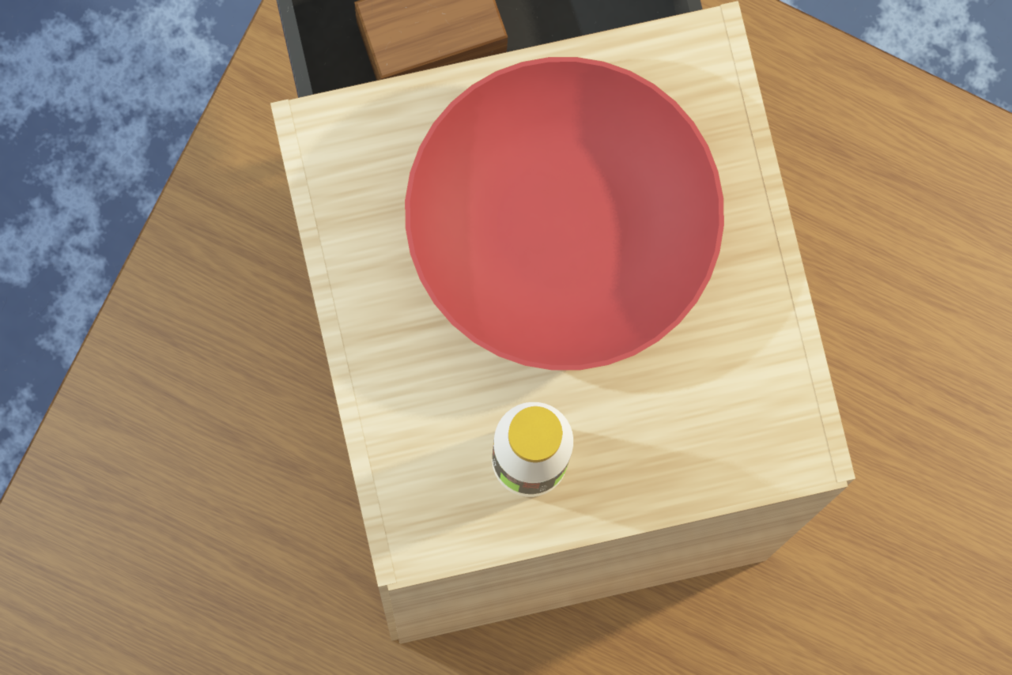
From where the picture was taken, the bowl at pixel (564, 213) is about 1.97 m away.
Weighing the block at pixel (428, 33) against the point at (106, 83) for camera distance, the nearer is the block at pixel (428, 33).
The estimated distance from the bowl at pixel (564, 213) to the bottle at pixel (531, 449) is 0.20 m.
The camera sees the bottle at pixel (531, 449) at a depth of 1.83 m.
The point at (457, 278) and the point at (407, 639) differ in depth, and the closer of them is the point at (457, 278).
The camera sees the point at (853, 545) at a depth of 2.45 m.
